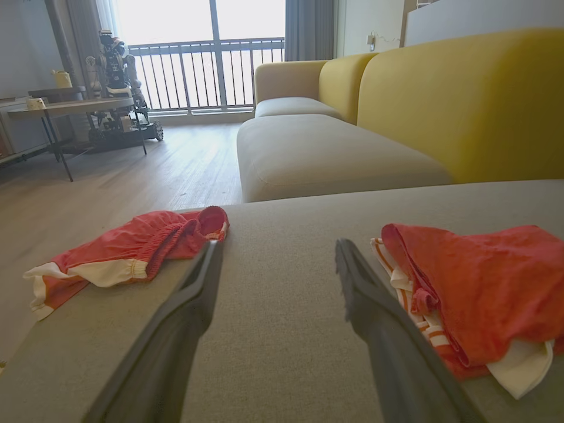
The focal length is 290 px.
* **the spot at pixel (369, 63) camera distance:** 151.9 centimeters.
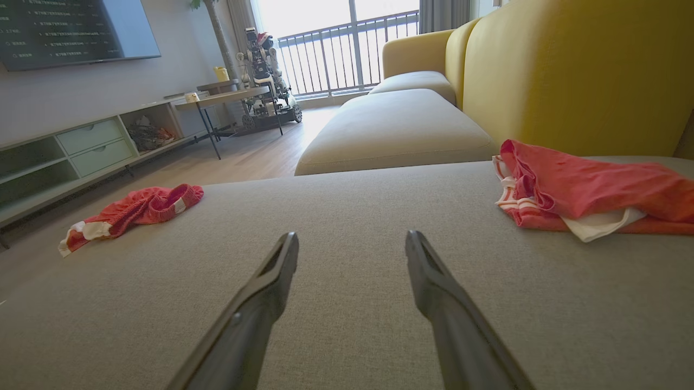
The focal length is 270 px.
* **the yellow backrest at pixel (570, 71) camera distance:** 51.3 centimeters.
